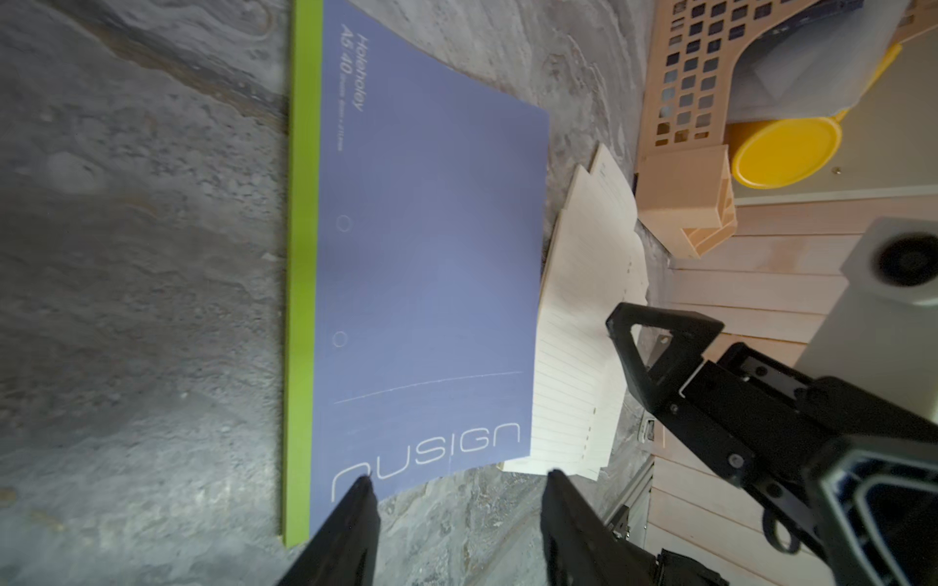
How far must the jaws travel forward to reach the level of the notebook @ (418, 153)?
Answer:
11.9 centimeters or so.
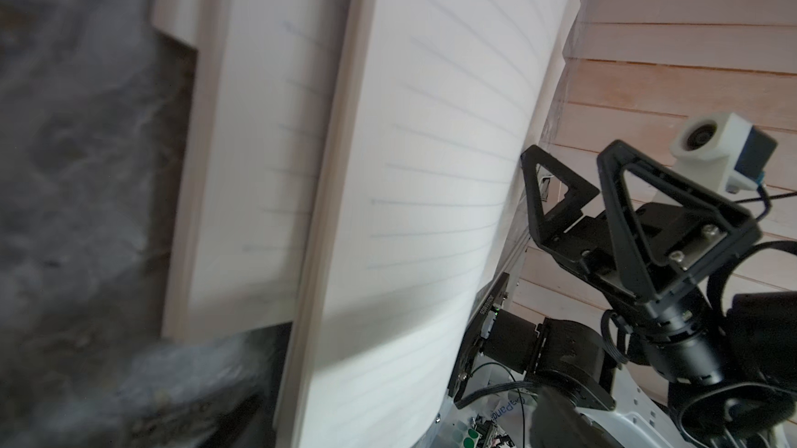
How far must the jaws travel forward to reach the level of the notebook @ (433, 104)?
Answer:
2.8 centimeters or so.
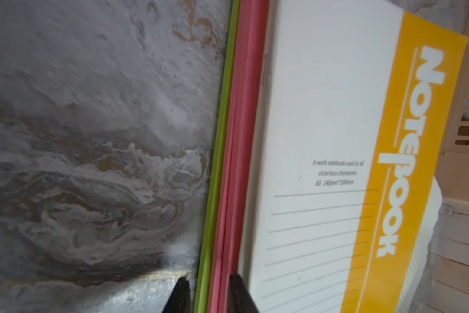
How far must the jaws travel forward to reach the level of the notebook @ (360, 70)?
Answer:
5.3 centimeters or so.
